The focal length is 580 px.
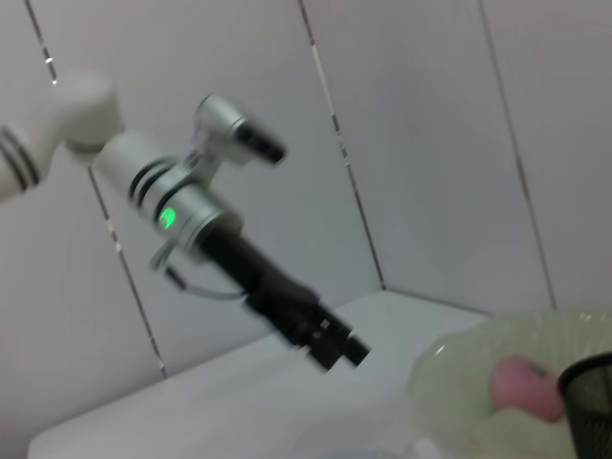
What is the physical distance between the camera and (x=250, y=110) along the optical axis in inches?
37.75

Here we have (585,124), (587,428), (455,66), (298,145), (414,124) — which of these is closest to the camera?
(587,428)

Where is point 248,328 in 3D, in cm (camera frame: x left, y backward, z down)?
(11.0, -98.9, 16.7)

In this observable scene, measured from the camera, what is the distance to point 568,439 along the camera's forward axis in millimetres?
432

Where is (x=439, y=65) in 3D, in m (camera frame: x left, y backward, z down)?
(-0.157, -0.721, -0.205)

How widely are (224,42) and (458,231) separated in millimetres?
476

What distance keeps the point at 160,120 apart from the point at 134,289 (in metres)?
0.268

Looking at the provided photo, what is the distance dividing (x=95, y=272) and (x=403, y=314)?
0.477 metres

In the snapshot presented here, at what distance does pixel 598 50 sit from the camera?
0.517 metres

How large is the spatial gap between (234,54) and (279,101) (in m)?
0.104

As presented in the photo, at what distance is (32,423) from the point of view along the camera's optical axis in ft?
2.843

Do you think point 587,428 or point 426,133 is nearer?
point 587,428

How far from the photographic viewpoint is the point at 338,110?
0.995 meters

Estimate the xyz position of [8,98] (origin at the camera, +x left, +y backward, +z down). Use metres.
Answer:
(0.431, -0.829, -0.188)

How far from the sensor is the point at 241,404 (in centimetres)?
74.2

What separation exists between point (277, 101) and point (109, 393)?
1.770ft

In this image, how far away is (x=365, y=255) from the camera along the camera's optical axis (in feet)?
3.482

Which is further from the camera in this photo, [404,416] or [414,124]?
[414,124]

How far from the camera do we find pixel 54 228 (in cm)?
86.4

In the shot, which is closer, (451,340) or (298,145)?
(451,340)

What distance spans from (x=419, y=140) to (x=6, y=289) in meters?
0.631

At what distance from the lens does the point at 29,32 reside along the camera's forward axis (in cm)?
83.2

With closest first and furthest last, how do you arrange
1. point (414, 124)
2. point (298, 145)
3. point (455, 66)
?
point (455, 66) → point (414, 124) → point (298, 145)
